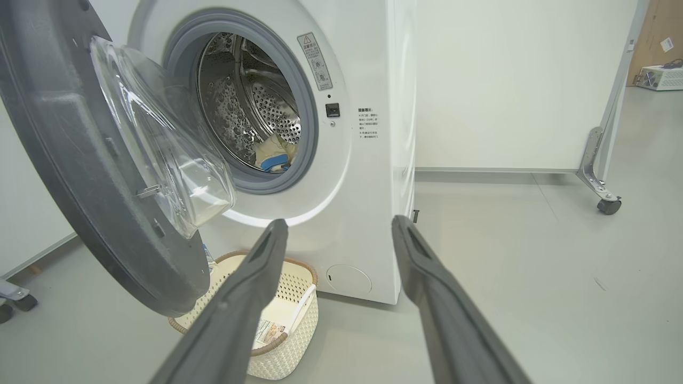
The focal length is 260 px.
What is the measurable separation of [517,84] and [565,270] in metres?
0.589

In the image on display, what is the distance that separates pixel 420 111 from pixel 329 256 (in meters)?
0.676

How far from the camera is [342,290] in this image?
628mm

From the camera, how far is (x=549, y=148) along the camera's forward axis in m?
0.940

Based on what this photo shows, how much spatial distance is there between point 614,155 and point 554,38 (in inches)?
28.96

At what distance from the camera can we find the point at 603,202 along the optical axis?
2.681 ft

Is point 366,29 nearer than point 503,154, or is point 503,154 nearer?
point 366,29

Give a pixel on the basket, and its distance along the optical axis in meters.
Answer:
(299, 315), 0.480 meters

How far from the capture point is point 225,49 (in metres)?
0.636

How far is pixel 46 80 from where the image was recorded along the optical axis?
0.164m

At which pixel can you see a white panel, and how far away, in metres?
[507,80], 0.866 metres

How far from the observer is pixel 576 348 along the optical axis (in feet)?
1.624

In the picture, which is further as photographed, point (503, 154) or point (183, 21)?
point (503, 154)

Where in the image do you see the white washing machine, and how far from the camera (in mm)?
(374, 176), 438 mm

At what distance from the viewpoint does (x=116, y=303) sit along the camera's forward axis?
0.751 meters

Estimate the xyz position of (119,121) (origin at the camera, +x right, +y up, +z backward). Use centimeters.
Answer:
(-18.7, 5.7, -21.8)

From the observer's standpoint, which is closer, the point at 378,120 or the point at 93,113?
the point at 93,113

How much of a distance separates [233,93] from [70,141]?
0.605m

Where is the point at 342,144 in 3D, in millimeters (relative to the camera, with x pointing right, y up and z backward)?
(1, 75, -442)

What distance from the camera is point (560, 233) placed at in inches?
30.37
